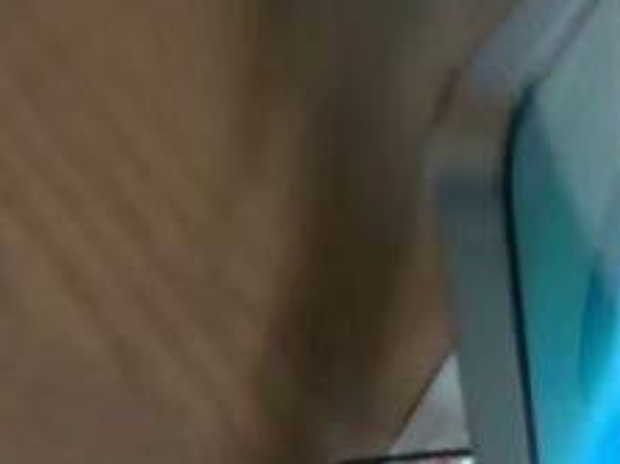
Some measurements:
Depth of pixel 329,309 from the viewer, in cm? 45.7cm, roughly.
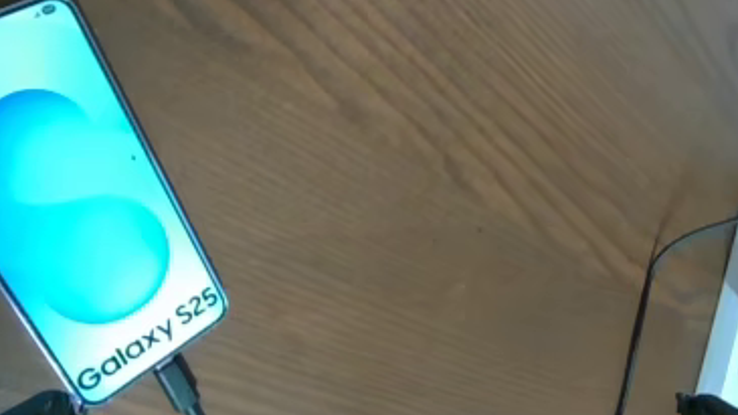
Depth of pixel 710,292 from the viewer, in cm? 62.3cm, roughly.
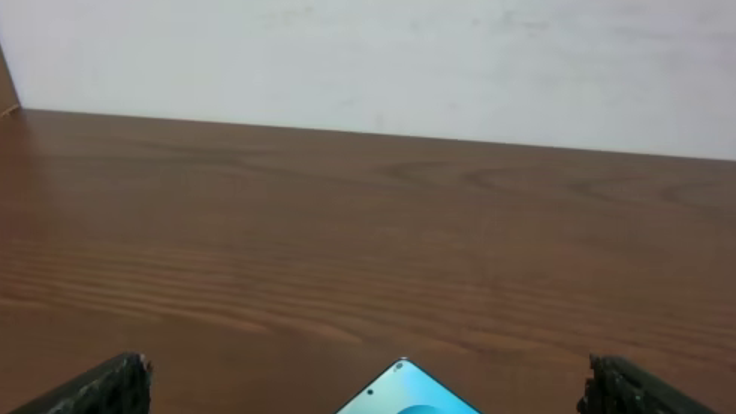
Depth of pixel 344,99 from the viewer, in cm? 60.4cm, roughly.
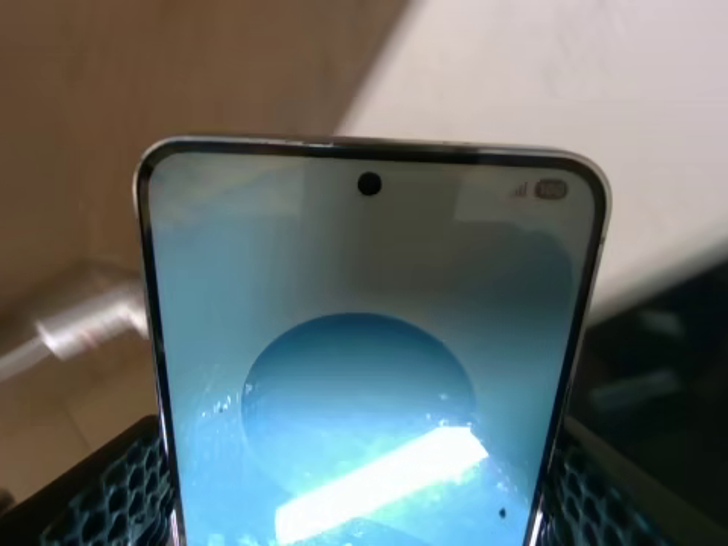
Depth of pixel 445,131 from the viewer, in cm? 56.1cm, roughly.
